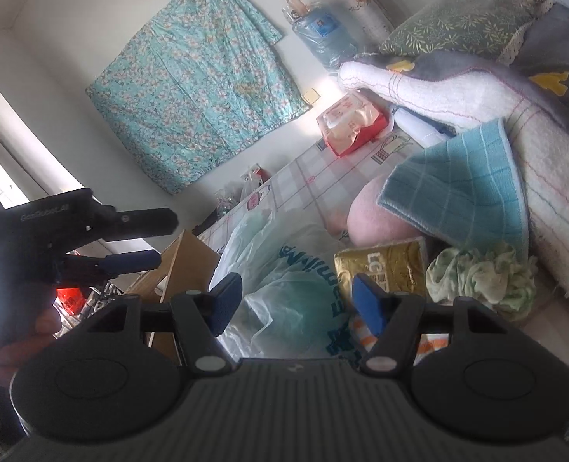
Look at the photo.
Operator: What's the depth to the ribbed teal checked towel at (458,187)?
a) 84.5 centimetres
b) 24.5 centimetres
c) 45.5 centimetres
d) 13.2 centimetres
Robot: b
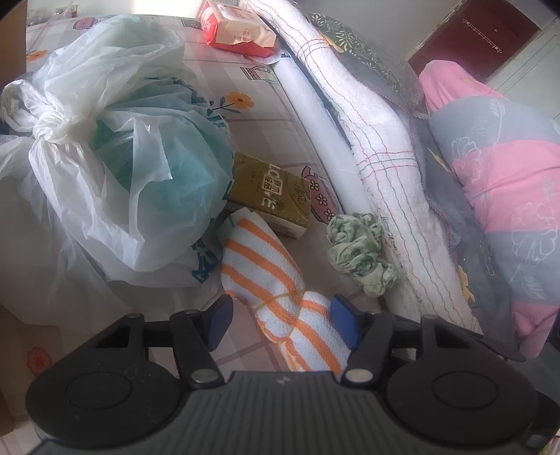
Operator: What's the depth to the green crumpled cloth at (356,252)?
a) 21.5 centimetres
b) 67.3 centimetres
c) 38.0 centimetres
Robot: a
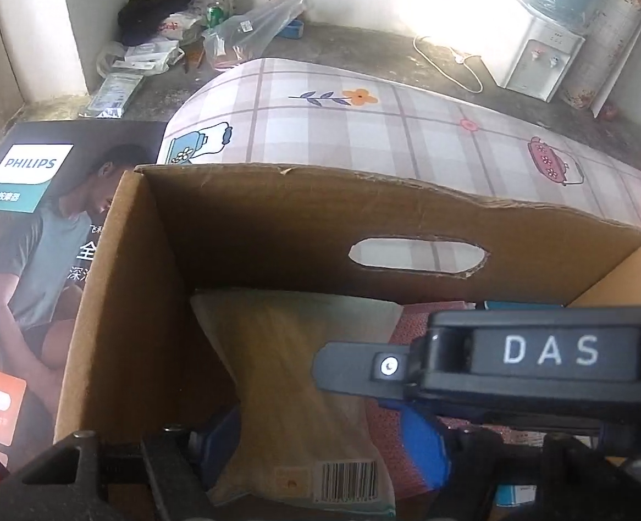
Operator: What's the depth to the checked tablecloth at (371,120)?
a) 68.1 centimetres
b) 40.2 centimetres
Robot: b
